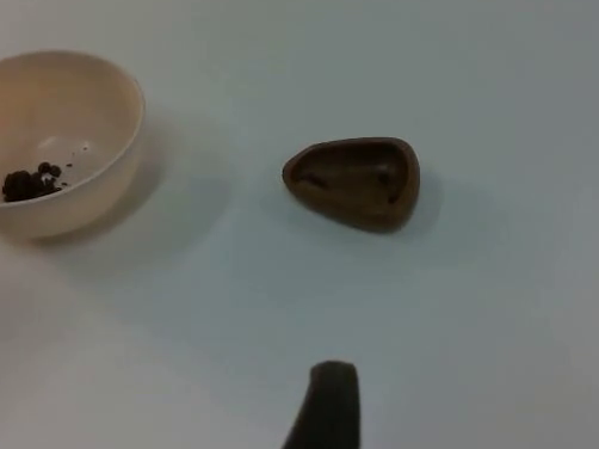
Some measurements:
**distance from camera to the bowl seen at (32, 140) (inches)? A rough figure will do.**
21 in

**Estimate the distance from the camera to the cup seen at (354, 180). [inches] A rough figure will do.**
20 in

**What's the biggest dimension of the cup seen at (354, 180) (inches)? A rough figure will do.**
4 in

